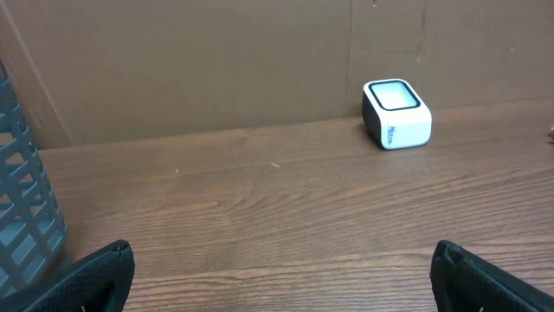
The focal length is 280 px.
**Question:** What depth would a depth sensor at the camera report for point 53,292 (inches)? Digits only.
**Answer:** 2.5

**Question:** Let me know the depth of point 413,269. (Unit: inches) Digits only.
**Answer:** 11.0

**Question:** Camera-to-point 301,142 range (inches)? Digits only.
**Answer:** 21.4

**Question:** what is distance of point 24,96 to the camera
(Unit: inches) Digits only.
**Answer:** 23.9

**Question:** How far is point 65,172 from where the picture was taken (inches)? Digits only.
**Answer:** 20.7

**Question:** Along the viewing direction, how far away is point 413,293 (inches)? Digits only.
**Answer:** 10.2

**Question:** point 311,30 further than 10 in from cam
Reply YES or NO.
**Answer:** YES

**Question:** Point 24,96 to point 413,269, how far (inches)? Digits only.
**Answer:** 31.5

